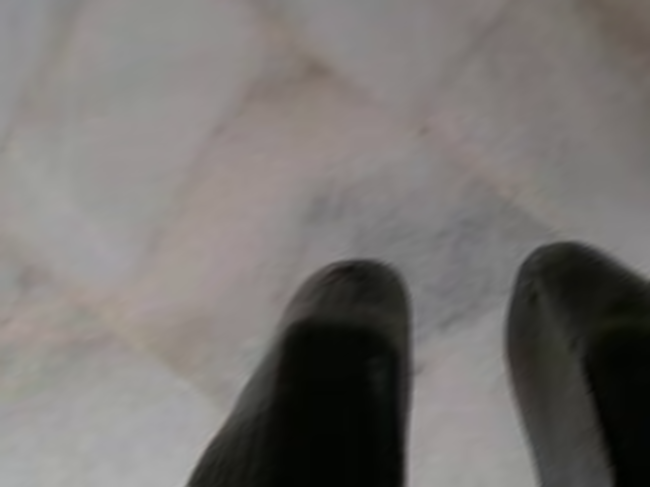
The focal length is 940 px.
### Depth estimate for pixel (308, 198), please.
~70.7 centimeters

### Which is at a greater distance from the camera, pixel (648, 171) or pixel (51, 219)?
pixel (51, 219)

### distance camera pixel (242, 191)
~71.9 centimeters

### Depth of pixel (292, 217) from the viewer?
~70.9 centimeters

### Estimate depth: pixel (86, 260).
~74.5 centimeters

